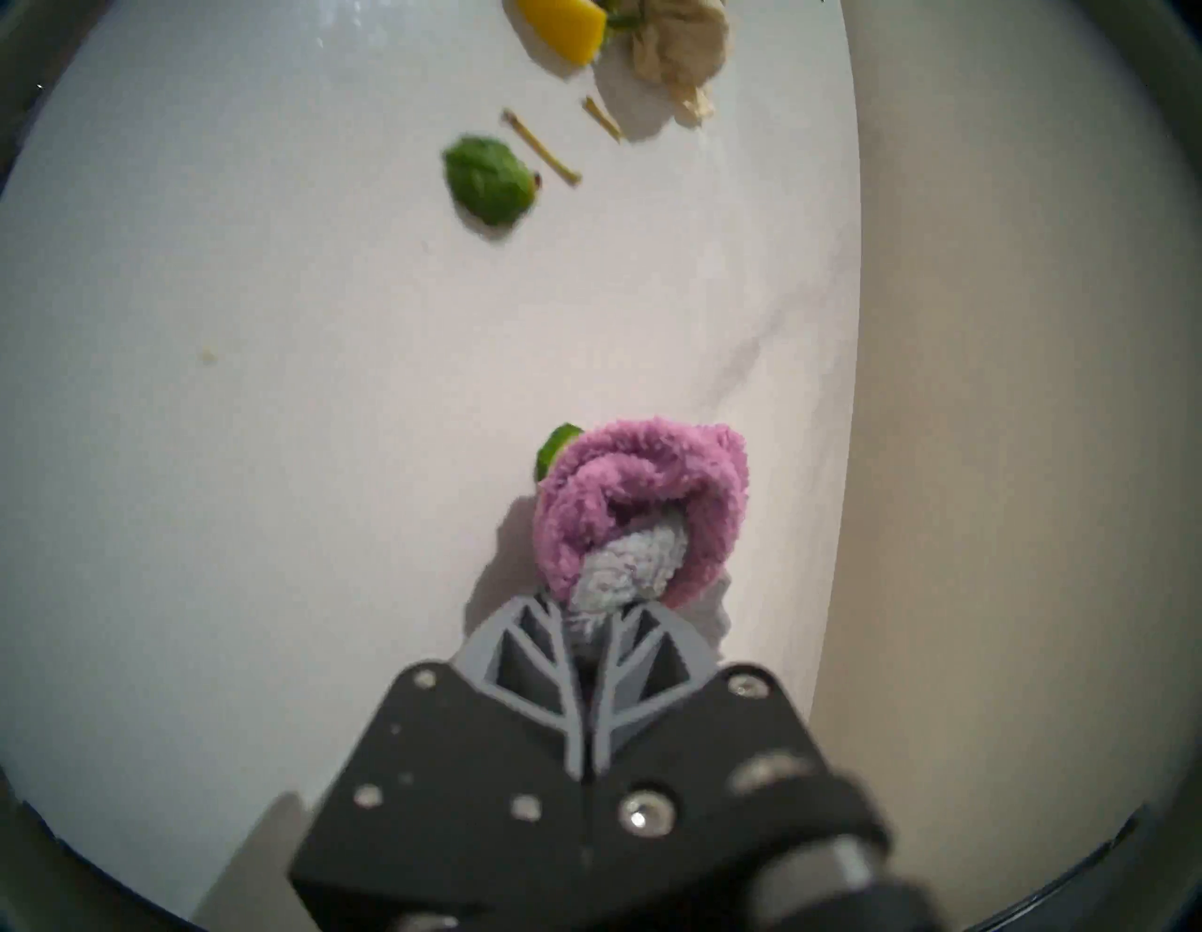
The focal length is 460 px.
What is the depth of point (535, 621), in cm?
9.4
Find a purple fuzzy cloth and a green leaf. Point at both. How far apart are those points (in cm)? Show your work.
Purple fuzzy cloth: pixel (611, 480), depth ≈ 10.3 cm
Green leaf: pixel (490, 182), depth ≈ 9.4 cm
Offset across the image ≈ 7.0 cm
Depth offset = 10.3 − 9.4 = 0.9 cm
Straight-line distance = √(offset across the image² + depth offset²) = √(7.0² + 0.9²) = 7.1 cm
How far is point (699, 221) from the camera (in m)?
0.19
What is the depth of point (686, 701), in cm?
6.8
